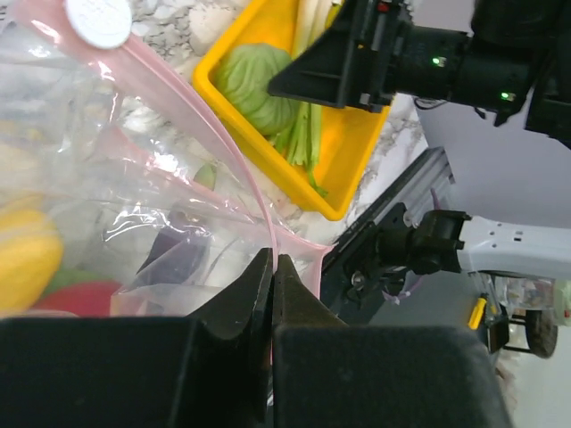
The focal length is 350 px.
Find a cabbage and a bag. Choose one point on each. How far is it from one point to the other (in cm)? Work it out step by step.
Cabbage: pixel (244, 73), depth ≈ 34.6 cm
Bag: pixel (121, 167), depth ≈ 35.1 cm
Gap in the image plane ≈ 15.5 cm
Depth gap = 35.1 − 34.6 = 0.5 cm
Straight-line distance = √(gap in the image plane² + depth gap²) = √(15.5² + 0.5²) = 15.5 cm
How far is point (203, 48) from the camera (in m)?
0.401
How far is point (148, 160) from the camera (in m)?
0.370
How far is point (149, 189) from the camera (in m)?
0.365
